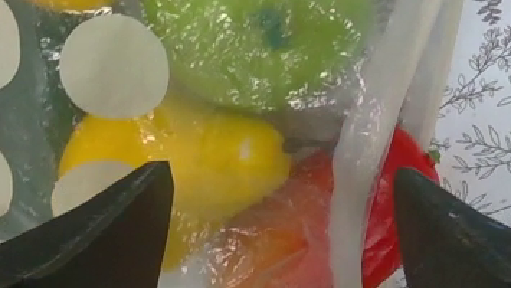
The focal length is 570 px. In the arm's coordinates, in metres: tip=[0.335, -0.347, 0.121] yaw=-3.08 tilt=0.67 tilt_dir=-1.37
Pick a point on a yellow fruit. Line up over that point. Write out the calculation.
Yellow fruit: pixel (228, 157)
Where the gripper would land: (292, 147)
Gap right in the image ≈ -0.019 m
Gap up in the image ≈ -0.002 m
Image right, in the arm's axes = (cos(yaw), sin(yaw)) = (cos(-3.08), sin(-3.08)) = (-0.998, -0.062)
Image up, in the arm's axes = (-sin(yaw), cos(yaw)) = (0.062, -0.998)
Move = gap right × image right + gap up × image up = -0.019 × (-0.998, -0.062) + (-0.002) × (0.062, -0.998) = (0.019, 0.003) m
New position = tip + move = (0.335, -0.347) + (0.019, 0.003) = (0.354, -0.344) m
Distance to move = √(0.019² + 0.003²) = 0.019 m
Lined up to begin with (within 0.02 m)? 0.019 < 0.02, so yes
